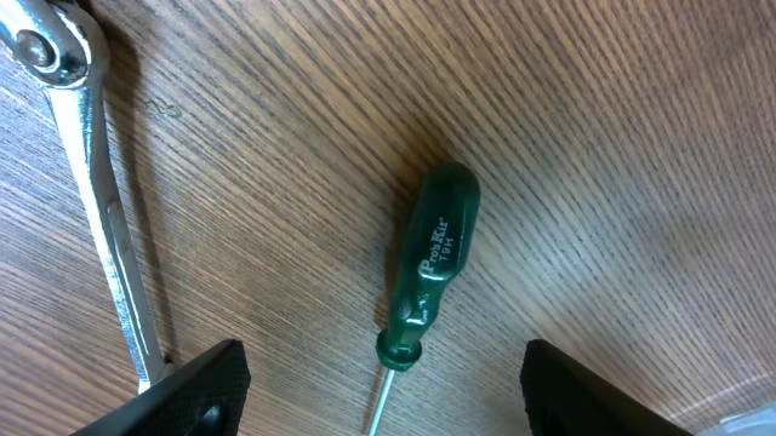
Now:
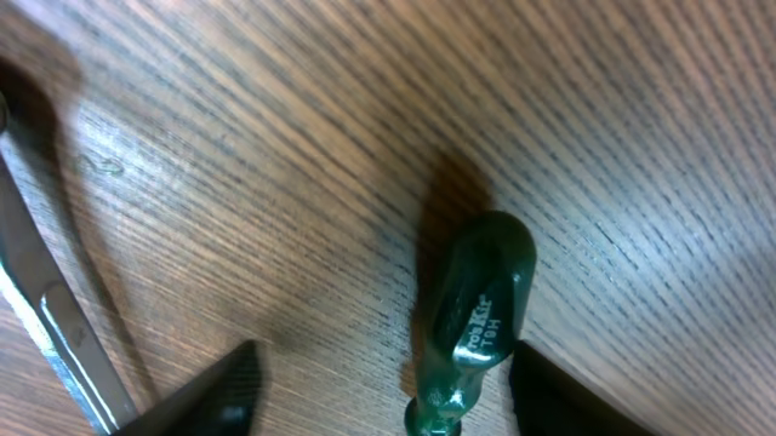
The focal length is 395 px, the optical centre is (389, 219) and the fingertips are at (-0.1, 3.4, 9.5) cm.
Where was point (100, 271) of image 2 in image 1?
[145, 199]
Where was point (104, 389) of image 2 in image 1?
[136, 296]
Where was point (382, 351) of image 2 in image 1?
[362, 284]
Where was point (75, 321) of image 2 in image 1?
[124, 234]
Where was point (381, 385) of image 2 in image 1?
[358, 317]
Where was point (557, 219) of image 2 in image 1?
[499, 178]
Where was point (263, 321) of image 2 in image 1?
[270, 251]
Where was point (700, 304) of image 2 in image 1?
[603, 256]
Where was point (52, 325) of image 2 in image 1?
[111, 230]
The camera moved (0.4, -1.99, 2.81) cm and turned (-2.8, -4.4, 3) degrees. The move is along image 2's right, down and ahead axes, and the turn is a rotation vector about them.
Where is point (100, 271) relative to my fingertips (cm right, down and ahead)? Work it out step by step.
In image 1: (145, 199)
Lens distortion: small
Corrected for the turn = (145, 199) rotated by (2.8, 4.4, -3) degrees = (183, 192)
Shift in x = 183 - 100 = 83 px
Pixels from centre = 183 - 389 = -206 px
Depth = (focal length * move right - pixels from centre * move ahead) / shift = (395 * 0.4 - (-206) * 2.81) / 83 = (158 - (-578.86)) / 83 = 736.86 / 83 = 8.9 cm
Right of the camera = (x - centre x) * depth / focal length = (100 - 389) * 8.9 / 395 = -6.5 cm
Down from the camera = (y - centre y) * depth / focal length = (271 - 219) * 8.9 / 395 = 1.2 cm
Offset = (right, down, depth) - fingertips = (-6.5, 1.2, 8.9) - (-0.1, 3.4, 9.5) = (-6.4, -2.2, -0.6) cm
Between the fingers? no
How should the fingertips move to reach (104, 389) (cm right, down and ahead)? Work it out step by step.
In image 1: (136, 296)
Lens distortion: small
Corrected for the turn = (136, 296) rotated by (2.8, 4.4, -3) degrees = (182, 285)
Shift in y = 285 - 389 = -104 px
Pixels from centre = 285 - 219 = 66 px
Depth = (focal length * move down - pixels from centre * move ahead) / shift = (395 * (-1.99) - 66 * 2.81) / (-104) = (-786.05 - 185.46) / (-104) = -971.51 / (-104) = 9.3 cm
Right of the camera = (x - centre x) * depth / focal length = (104 - 389) * 9.3 / 395 = -6.7 cm
Down from the camera = (y - centre y) * depth / focal length = (389 - 219) * 9.3 / 395 = 4.0 cm
Offset = (right, down, depth) - fingertips = (-6.7, 4.0, 9.3) - (-0.1, 3.4, 9.5) = (-6.6, 0.6, -0.2) cm
Between the fingers? no
